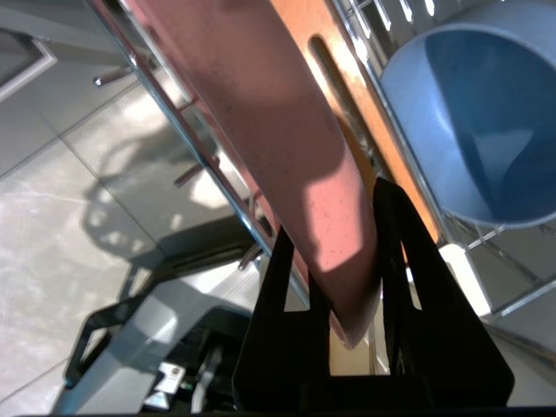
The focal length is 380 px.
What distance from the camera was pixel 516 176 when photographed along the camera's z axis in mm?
191

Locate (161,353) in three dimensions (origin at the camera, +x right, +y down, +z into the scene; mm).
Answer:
(-185, 232, 618)

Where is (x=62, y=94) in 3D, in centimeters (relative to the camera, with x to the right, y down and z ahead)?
(-38.5, -20.6, 71.4)

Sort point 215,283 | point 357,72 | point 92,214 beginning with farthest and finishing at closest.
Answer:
point 92,214
point 215,283
point 357,72

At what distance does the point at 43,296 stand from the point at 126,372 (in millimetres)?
350

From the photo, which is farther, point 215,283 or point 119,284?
point 119,284

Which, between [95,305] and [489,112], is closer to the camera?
[489,112]

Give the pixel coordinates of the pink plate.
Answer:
(268,132)

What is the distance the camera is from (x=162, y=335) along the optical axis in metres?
0.606

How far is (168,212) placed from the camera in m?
0.802

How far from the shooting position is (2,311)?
0.850m

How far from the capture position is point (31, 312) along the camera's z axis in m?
0.855

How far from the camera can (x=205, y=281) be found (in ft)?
1.907

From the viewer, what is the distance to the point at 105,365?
629 millimetres

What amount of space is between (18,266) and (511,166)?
0.922m

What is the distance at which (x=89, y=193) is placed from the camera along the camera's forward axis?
2.563ft

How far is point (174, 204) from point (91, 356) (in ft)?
1.015

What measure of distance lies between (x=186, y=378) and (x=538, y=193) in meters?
0.674
